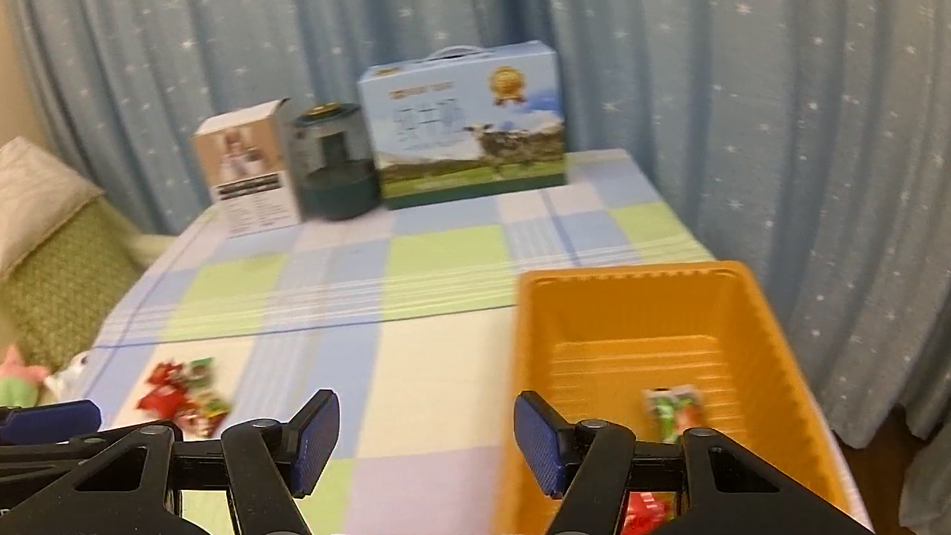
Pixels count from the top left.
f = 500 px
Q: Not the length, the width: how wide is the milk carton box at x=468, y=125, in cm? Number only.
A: 27.8
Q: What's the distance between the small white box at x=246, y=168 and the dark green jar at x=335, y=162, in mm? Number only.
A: 144
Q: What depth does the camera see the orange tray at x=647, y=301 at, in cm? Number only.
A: 42.1
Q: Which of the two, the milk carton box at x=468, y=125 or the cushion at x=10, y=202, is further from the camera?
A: cushion
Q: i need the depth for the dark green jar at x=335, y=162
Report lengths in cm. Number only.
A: 72.3
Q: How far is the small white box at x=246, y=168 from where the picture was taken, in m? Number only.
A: 0.727
